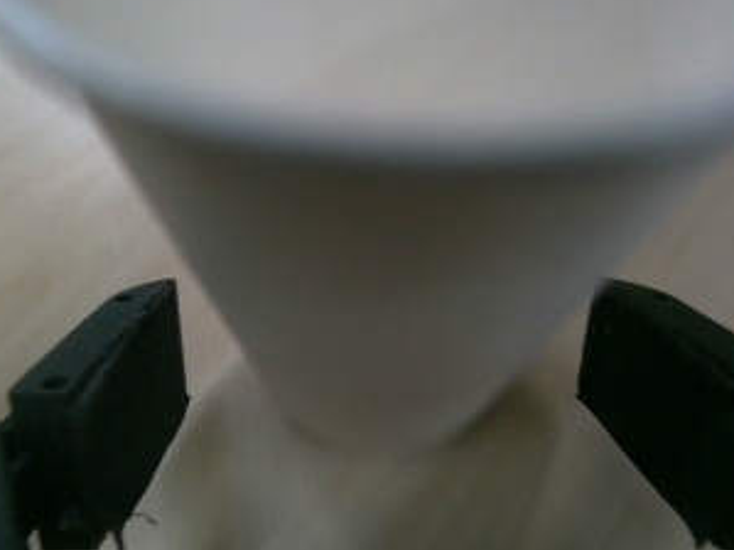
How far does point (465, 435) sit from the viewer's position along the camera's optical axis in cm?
10.2

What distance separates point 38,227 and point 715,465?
158mm

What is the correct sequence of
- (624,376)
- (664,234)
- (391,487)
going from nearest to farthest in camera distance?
(624,376) → (391,487) → (664,234)

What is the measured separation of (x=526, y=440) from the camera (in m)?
0.11

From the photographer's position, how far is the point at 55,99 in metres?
0.17

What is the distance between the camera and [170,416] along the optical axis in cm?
8.3

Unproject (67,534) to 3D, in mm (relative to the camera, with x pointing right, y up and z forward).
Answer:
(-36, -31, 61)

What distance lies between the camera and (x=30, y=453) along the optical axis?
6.0 centimetres

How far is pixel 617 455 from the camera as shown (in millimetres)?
106

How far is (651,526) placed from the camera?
0.325 ft

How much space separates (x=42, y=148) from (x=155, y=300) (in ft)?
0.37

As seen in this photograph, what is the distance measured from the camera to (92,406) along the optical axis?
62 millimetres

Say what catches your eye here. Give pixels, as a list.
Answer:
- cup [398,261]

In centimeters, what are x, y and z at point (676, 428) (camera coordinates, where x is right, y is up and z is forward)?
(4.0, -2.0, 7.2)

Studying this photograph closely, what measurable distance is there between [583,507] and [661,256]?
66 millimetres

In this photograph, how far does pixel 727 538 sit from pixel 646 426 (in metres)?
0.01

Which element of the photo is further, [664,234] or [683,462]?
[664,234]

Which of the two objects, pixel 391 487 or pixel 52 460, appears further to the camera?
pixel 391 487
